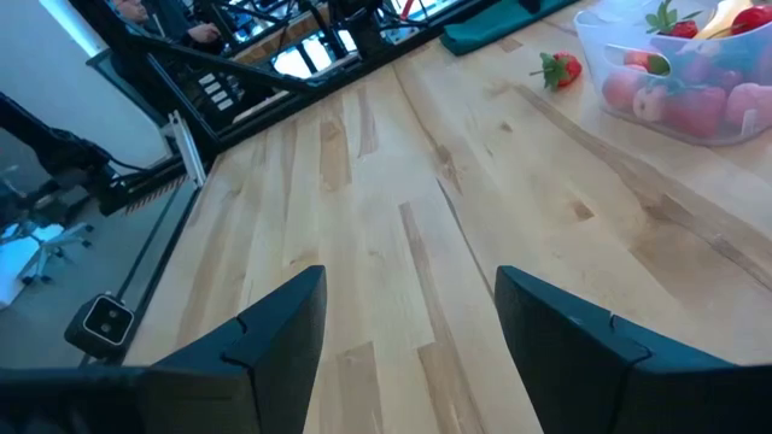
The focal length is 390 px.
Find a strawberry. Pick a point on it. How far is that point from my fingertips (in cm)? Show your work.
Where the fingertips would meet: pixel (424, 284), depth ≈ 10.9 cm
Strawberry: pixel (561, 66), depth ≈ 39.1 cm
Forward = object depth - fingertip depth = 39.1 - 10.9 = 28.2 cm
Right of the fingertips ≈ 16.5 cm
Down from the fingertips ≈ -16.9 cm
Distance = √(forward² + right² + down²) = √(28.2² + 16.5² + (-16.9)²) = 36.8 cm
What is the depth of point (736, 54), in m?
0.230
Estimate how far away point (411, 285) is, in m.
0.296
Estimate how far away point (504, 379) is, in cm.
21.6
